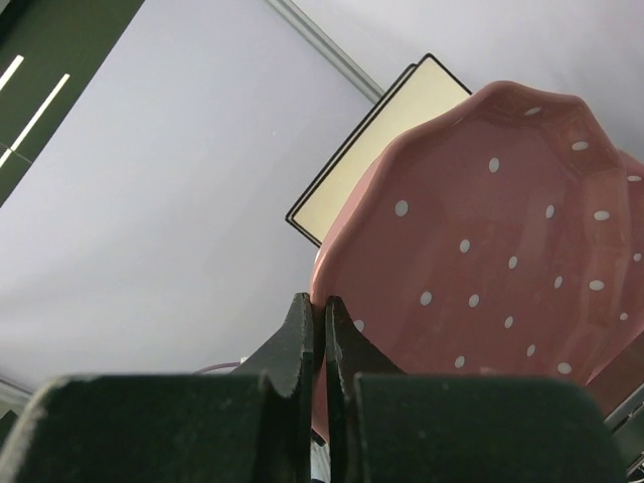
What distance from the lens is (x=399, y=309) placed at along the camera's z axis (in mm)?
159

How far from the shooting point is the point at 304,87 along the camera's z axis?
2.872ft

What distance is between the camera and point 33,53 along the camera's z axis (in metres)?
1.30

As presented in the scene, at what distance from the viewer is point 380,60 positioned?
0.78 m

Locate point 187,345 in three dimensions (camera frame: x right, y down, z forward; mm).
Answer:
(-338, 244, 960)

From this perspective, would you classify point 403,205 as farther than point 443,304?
No

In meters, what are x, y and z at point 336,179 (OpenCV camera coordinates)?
(0.011, -0.069, 0.409)

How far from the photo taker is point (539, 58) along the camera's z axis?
48.6 cm

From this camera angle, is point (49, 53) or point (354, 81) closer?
point (354, 81)

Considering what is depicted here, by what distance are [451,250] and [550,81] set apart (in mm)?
462

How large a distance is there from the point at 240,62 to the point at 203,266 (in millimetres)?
459

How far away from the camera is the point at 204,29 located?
2.644ft

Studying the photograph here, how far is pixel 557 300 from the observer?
0.651ft

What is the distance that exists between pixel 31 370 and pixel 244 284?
20.51 inches

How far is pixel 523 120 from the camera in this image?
6.45 inches

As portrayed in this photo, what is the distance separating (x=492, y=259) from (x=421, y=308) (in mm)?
43

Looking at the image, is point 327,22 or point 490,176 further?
point 327,22
